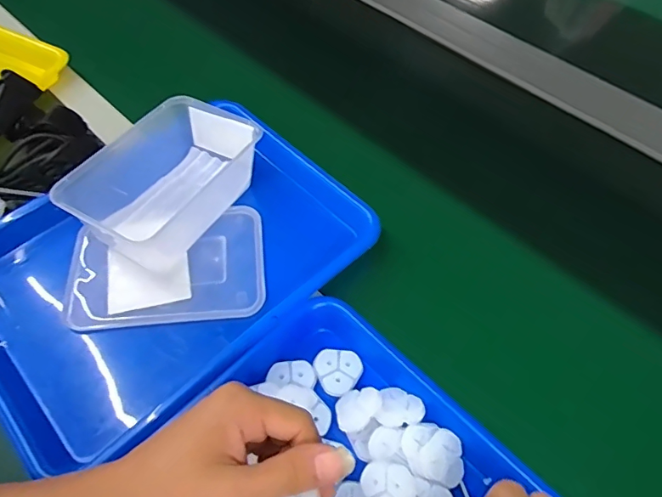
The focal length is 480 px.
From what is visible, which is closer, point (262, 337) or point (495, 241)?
point (262, 337)

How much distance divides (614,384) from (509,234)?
23.2 cm

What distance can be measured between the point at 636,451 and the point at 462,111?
0.501 meters

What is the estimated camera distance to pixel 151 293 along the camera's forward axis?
0.412 m

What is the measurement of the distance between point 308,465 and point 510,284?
0.535m

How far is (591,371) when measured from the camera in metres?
0.652

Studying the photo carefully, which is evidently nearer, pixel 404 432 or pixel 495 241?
pixel 404 432

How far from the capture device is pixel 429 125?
2.494 ft

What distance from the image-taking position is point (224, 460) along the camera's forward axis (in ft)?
0.816

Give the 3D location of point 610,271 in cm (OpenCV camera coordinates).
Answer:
(37.5, 3.0, 66.2)

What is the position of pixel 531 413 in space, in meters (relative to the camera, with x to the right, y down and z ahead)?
(0.271, 0.222, 0.671)

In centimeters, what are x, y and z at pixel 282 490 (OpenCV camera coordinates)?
(-2.5, 12.4, 25.1)

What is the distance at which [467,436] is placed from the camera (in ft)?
1.163

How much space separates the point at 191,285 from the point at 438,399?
0.224m

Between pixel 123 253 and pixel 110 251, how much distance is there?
0.045ft

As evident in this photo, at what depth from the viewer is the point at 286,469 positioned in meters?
0.253

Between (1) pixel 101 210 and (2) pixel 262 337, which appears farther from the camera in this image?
(1) pixel 101 210

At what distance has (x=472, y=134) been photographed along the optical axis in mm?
724

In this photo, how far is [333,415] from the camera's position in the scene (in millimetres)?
366

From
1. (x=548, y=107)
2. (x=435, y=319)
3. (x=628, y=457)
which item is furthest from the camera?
(x=435, y=319)

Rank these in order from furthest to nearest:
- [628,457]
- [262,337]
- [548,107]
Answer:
[548,107] → [628,457] → [262,337]

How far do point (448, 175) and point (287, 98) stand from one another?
3.279 feet

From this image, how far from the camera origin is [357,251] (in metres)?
0.426
